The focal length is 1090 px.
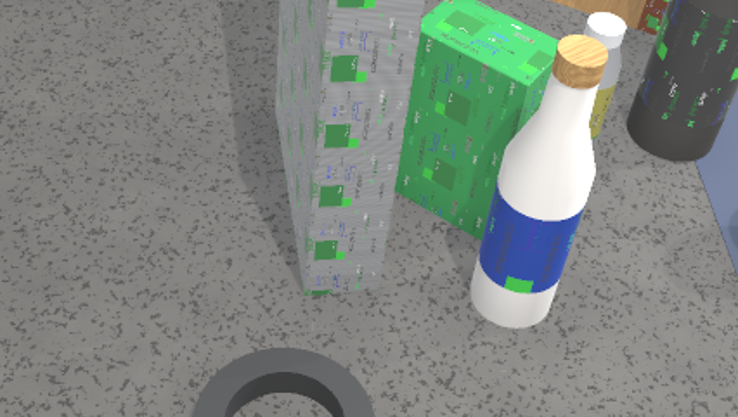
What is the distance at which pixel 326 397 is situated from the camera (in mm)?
713

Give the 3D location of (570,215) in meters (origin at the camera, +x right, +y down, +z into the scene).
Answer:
(0.130, 0.004, 0.701)

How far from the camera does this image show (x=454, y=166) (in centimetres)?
80.6

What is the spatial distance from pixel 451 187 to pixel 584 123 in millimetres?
178

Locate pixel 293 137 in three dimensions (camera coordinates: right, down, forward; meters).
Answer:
(-0.055, -0.052, 0.794)

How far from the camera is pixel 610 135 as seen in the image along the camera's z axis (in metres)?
0.935

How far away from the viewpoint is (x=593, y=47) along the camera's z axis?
0.638 meters

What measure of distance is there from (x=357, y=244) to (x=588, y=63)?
214 mm

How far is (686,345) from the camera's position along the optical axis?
787 mm

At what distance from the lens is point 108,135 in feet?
2.878

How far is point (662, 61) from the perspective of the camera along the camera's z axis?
2.845 ft

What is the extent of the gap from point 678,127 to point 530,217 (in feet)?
0.834

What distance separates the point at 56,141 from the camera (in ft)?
2.846
